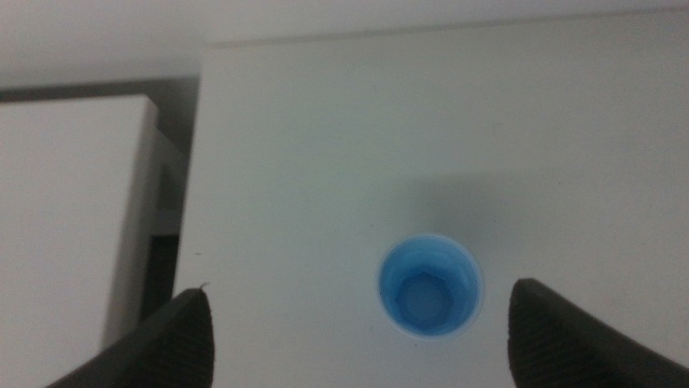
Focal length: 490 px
From the fingertips, the distance to the cup at <430, 285> comes to 286 mm.
